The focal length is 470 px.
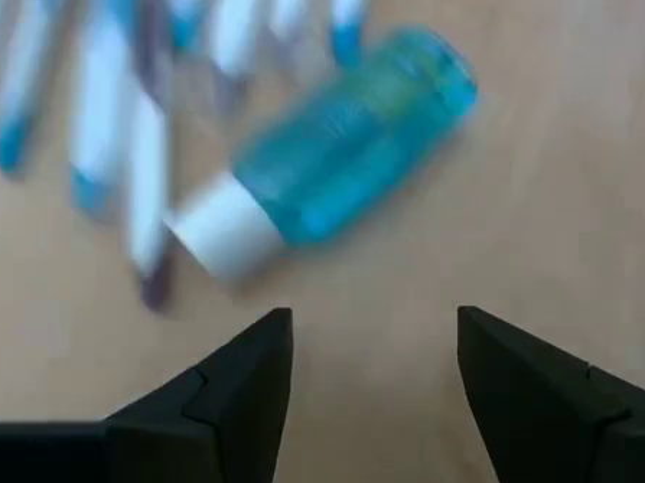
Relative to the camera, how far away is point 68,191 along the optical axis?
0.14m

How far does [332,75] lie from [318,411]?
10.4cm

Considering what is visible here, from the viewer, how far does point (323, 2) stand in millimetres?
160

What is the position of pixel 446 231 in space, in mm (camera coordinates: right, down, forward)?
(35, -3, 132)

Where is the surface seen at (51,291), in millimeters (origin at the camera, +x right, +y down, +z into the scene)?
(-74, 14, 128)

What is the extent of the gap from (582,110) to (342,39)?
0.265 feet

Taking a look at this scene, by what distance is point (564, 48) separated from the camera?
0.16 m

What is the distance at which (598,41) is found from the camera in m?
0.16

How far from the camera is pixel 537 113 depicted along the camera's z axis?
146 millimetres

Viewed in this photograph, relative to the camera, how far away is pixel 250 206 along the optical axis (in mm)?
117

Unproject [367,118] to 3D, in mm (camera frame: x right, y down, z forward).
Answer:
(12, -33, 128)

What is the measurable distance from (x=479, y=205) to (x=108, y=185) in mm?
108

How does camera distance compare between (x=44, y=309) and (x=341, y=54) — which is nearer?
(x=44, y=309)

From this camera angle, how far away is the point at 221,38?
0.500 feet

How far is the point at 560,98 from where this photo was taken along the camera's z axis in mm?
148

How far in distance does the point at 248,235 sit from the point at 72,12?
4.45 inches

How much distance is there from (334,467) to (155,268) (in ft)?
0.23

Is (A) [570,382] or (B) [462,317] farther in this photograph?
(B) [462,317]

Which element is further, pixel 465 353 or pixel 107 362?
pixel 107 362

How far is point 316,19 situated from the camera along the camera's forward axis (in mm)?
158

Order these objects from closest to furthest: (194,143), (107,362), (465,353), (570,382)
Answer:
1. (570,382)
2. (465,353)
3. (107,362)
4. (194,143)

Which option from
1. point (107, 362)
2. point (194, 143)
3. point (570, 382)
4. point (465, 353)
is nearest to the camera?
point (570, 382)
